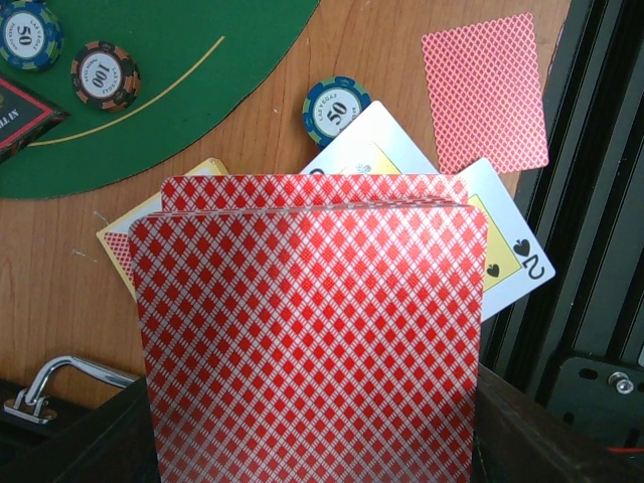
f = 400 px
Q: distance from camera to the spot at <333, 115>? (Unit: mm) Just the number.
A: 222
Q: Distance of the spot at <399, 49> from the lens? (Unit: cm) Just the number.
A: 23.3
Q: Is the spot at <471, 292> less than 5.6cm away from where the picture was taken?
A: Nope
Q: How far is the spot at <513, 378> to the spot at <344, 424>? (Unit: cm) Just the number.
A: 23.4
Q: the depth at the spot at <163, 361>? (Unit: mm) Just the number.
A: 71
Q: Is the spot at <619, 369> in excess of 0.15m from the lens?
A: Yep
